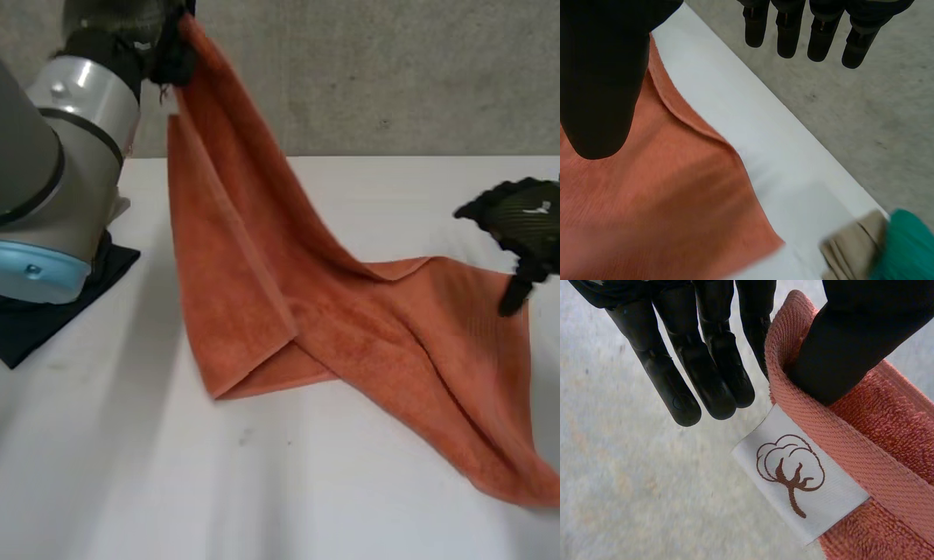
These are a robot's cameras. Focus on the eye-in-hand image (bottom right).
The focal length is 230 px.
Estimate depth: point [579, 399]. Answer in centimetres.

56 centimetres.

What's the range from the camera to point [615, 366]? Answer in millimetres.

593 millimetres.

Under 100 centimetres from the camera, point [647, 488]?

Yep.

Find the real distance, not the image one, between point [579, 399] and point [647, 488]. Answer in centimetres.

28 centimetres.

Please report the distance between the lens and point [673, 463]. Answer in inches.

22 inches.

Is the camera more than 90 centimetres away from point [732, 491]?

Nope.

